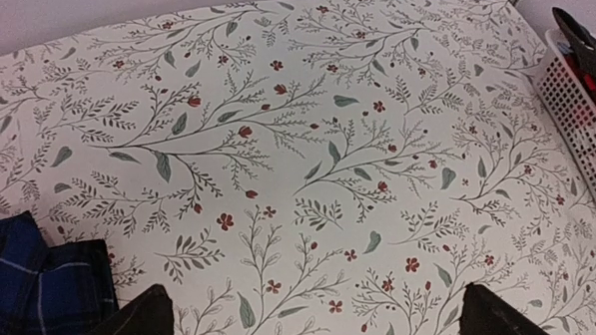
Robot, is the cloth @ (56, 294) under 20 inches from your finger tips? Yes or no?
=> Yes.
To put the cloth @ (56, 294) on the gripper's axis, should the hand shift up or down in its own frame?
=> Down.
